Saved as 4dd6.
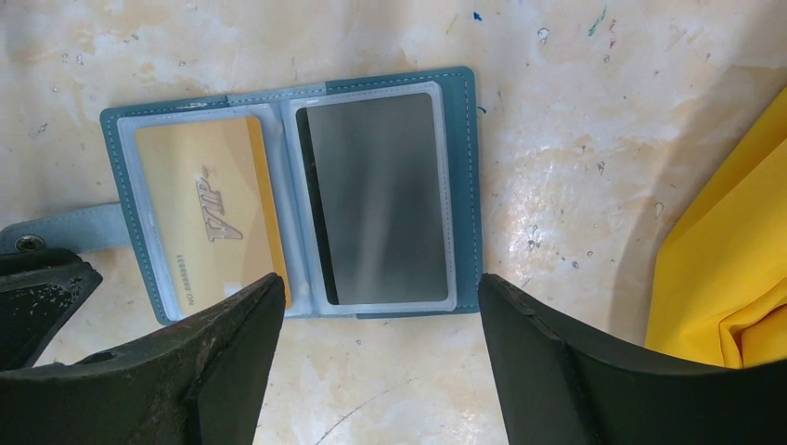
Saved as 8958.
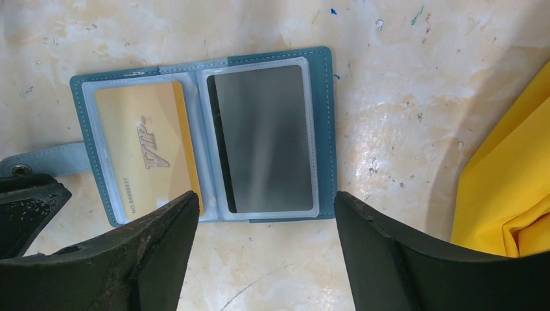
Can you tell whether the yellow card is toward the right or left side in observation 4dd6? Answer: left
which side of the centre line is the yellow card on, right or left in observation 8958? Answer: left
